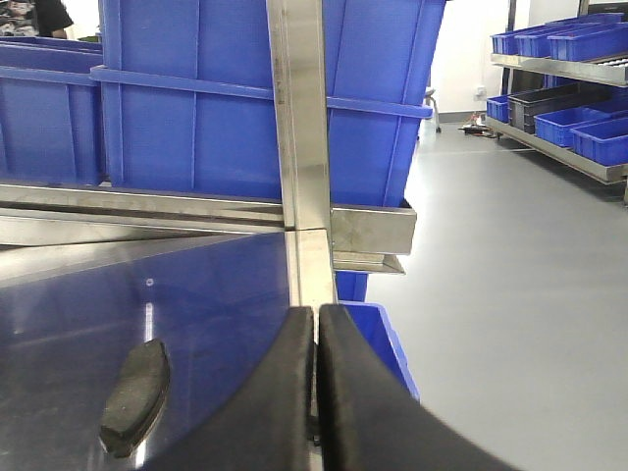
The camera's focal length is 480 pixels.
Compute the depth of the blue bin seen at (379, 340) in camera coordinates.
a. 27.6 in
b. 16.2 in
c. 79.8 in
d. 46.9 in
d
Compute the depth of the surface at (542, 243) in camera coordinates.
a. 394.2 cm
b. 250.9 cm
b
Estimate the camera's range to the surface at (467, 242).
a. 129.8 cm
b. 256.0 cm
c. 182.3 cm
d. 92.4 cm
b
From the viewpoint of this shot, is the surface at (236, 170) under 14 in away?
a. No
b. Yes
a
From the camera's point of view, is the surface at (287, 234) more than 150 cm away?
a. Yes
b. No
b
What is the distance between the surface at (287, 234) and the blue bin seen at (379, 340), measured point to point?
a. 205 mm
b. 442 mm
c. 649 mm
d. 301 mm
c
